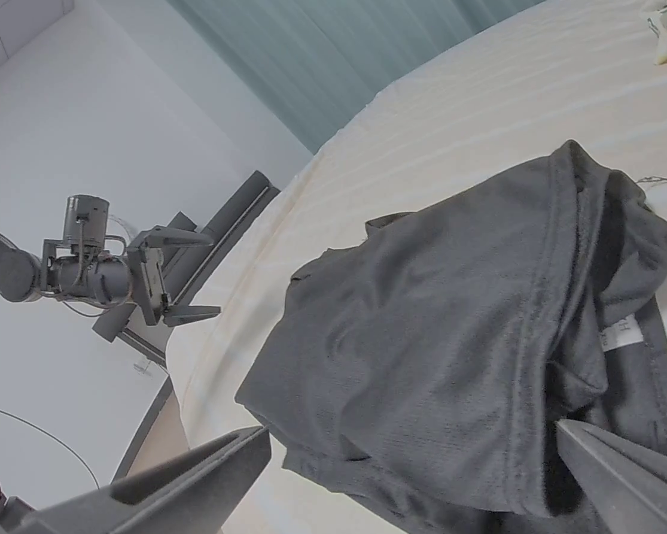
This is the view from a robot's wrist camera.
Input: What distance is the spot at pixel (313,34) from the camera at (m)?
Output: 1.67 meters.
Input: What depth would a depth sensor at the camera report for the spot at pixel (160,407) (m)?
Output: 2.29 meters.
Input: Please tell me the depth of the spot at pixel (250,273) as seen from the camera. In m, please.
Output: 0.64 meters.
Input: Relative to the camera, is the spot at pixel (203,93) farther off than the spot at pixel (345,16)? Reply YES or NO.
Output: YES.
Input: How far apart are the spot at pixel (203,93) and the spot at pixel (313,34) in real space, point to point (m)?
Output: 1.01 meters.
